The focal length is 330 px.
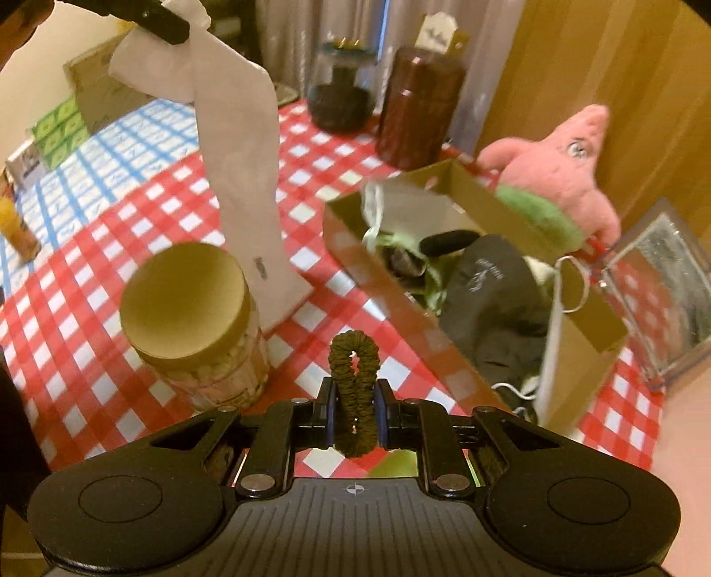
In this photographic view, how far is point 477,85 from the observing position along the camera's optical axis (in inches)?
44.16

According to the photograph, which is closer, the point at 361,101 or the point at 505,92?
the point at 505,92

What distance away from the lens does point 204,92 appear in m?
0.177

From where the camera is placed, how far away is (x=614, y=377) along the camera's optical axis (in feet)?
1.099

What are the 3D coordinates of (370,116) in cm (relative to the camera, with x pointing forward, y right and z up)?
(54.7, 2.9, 35.5)

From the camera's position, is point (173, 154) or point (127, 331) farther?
point (173, 154)

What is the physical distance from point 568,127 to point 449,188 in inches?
8.63

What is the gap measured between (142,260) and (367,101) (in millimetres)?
452

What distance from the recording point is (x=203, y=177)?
17.67 inches

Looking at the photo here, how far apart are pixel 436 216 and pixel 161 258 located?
0.301m

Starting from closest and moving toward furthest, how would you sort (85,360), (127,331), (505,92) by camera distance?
(127,331) < (85,360) < (505,92)

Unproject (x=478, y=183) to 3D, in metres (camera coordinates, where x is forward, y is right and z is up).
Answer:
(0.407, 0.168, 0.167)

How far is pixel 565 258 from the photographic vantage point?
0.345m

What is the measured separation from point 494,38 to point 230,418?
4.930ft

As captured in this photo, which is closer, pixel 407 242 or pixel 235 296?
pixel 235 296

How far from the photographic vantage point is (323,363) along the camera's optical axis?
1.048 ft

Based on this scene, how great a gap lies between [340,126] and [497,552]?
61.2 cm

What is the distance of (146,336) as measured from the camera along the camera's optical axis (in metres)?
0.176

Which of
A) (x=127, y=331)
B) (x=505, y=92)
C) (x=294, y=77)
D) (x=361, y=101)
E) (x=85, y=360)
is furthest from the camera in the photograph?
(x=294, y=77)

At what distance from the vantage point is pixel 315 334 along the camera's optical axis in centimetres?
33.6

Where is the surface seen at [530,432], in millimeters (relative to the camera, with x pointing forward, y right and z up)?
(72, 45, -32)

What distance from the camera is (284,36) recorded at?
147.7 cm

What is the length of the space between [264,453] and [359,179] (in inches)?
18.63
